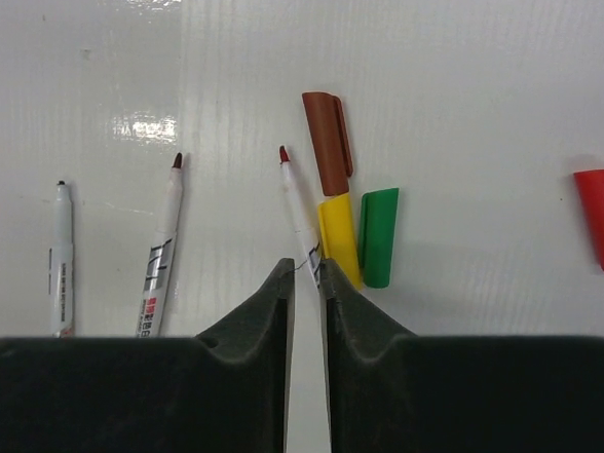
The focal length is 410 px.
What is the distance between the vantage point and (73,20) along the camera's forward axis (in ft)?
0.581

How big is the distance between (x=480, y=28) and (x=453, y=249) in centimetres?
8.5

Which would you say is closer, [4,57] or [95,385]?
[95,385]

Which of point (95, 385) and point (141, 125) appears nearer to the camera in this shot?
point (95, 385)

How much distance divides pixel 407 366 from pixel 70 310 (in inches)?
8.43

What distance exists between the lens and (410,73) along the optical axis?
6.11 inches

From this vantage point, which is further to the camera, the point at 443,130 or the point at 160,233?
the point at 160,233

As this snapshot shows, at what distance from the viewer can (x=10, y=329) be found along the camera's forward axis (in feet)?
0.713

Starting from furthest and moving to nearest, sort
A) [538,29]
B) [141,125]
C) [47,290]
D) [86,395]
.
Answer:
[47,290], [141,125], [538,29], [86,395]

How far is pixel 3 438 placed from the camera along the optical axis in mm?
31

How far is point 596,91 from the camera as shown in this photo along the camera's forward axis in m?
0.144

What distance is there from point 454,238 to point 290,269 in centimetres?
7.5

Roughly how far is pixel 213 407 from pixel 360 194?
0.432ft

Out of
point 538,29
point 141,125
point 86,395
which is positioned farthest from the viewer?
point 141,125

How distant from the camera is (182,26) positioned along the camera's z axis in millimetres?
169

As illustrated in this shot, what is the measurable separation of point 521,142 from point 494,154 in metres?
0.011

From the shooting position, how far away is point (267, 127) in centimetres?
17.0

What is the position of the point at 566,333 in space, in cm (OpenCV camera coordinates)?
(10.9, 4.4, 16.3)

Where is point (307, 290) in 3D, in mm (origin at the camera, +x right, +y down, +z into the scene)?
(3, 28, 181)

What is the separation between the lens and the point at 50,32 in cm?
18.0

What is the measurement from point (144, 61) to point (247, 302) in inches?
5.07

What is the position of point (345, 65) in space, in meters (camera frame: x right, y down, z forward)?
(0.017, -0.064, 0.159)

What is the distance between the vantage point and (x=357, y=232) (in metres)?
0.171
